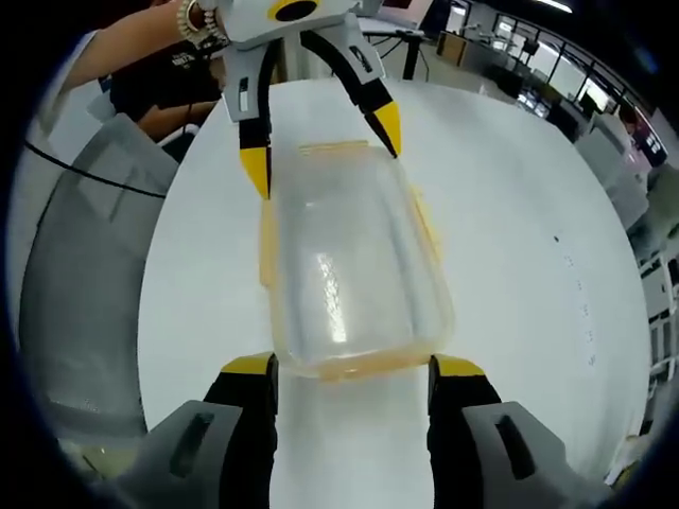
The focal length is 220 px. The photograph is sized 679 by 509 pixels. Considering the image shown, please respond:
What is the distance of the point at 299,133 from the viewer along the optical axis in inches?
11.94

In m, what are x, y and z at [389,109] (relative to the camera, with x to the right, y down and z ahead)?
(0.033, -0.116, 0.145)

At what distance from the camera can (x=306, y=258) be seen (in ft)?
0.631

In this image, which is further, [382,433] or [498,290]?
[498,290]

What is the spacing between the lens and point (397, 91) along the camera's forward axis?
0.392 meters

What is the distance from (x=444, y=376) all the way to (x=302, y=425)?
0.140 metres

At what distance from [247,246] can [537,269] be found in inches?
13.85

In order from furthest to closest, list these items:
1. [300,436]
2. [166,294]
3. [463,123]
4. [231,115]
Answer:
[463,123] → [166,294] → [300,436] → [231,115]

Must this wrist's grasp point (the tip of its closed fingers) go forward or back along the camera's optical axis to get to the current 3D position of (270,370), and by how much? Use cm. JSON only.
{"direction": "back", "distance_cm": 4.1}

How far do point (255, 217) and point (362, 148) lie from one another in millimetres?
137

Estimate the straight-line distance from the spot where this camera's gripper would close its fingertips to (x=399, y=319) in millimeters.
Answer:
50

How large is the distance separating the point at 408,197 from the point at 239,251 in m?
0.173

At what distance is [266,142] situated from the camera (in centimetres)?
14.1

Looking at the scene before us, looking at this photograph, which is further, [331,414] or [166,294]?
[166,294]

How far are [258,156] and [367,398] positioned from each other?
0.689 ft

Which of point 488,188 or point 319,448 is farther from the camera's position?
point 488,188

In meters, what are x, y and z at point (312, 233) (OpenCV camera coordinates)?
(-0.032, -0.023, 0.202)

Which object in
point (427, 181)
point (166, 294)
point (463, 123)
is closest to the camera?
point (166, 294)

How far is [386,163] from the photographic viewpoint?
0.642 ft

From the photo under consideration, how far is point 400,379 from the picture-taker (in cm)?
16.9

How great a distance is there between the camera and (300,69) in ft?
4.438

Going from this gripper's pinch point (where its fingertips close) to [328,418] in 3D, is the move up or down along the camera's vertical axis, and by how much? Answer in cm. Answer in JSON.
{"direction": "down", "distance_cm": 7.9}

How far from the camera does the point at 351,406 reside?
15.9 centimetres

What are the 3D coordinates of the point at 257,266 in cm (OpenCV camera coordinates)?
(-9.0, 0.8, 21.0)

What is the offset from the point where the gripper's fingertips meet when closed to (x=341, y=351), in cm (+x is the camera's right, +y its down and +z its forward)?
(-1.6, 1.5, 3.2)

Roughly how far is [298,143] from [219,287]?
22.5 centimetres

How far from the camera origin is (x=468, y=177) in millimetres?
274
